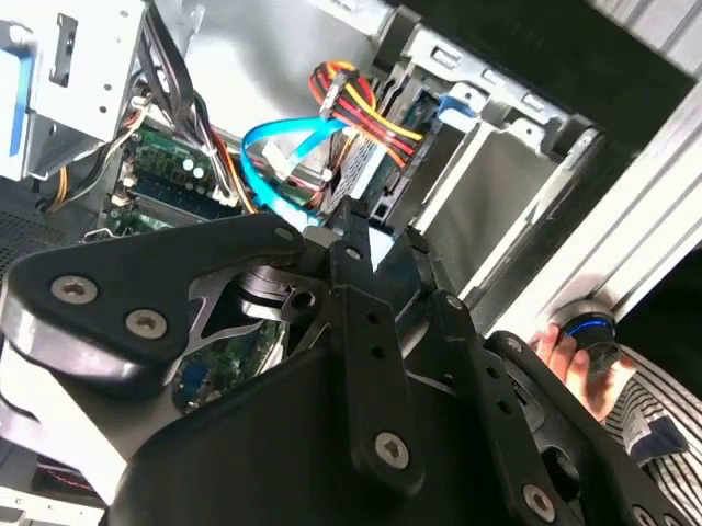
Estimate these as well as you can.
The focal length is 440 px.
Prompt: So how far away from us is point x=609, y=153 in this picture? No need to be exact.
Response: Estimated at 20 cm.

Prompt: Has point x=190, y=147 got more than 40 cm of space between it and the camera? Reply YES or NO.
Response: NO

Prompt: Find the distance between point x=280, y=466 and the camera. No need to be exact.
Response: The camera is 6 cm from point x=280, y=466.

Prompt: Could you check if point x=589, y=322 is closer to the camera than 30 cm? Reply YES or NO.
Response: NO

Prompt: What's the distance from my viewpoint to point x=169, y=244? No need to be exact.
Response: 9 cm.

